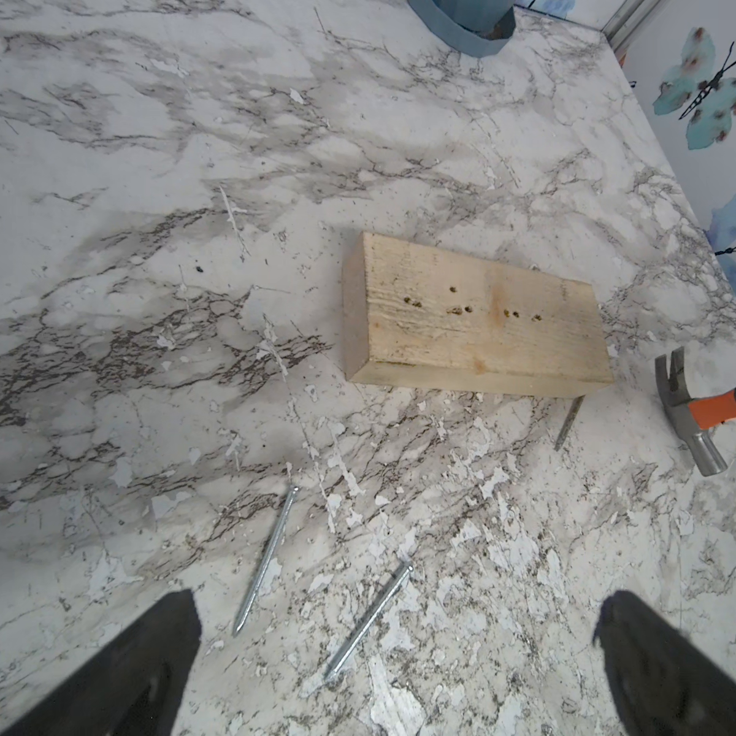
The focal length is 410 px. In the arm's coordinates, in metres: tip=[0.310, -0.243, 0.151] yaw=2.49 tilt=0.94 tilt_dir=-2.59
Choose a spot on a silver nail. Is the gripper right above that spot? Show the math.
Silver nail: at (281, 522)
Going straight down, the gripper lands at: (271, 579)
Gap right in the image ≈ 0.001 m
Gap up in the image ≈ 0.025 m
Image right, in the arm's axes = (cos(yaw), sin(yaw)) = (cos(2.49), sin(2.49)) = (-0.795, 0.606)
Image up, in the arm's axes = (-sin(yaw), cos(yaw)) = (-0.606, -0.795)
Move = gap right × image right + gap up × image up = 0.001 × (-0.795, 0.606) + 0.025 × (-0.606, -0.795) = (-0.016, -0.019) m
Goal = tip + move = (0.310, -0.243) + (-0.016, -0.019) = (0.294, -0.262) m
Distance to move = √((-0.016)² + (-0.019)²) = 0.025 m
Lined up (within 0.02 m)? 0.025 ≥ 0.02, so no
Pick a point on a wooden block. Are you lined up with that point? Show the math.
Wooden block: at (460, 323)
Going straight down, the gripper lands at: (271, 579)
Gap right in the image ≈ 0.094 m
Gap up in the image ≈ 0.136 m
Image right, in the arm's axes = (cos(yaw), sin(yaw)) = (cos(2.49), sin(2.49)) = (-0.795, 0.606)
Image up, in the arm's axes = (-sin(yaw), cos(yaw)) = (-0.606, -0.795)
Move = gap right × image right + gap up × image up = 0.094 × (-0.795, 0.606) + 0.136 × (-0.606, -0.795) = (-0.157, -0.051) m
Goal = tip + move = (0.310, -0.243) + (-0.157, -0.051) = (0.153, -0.294) m
Distance to move = √((-0.157)² + (-0.051)²) = 0.165 m
Lined up (within 0.02 m)? 0.165 ≥ 0.02, so no
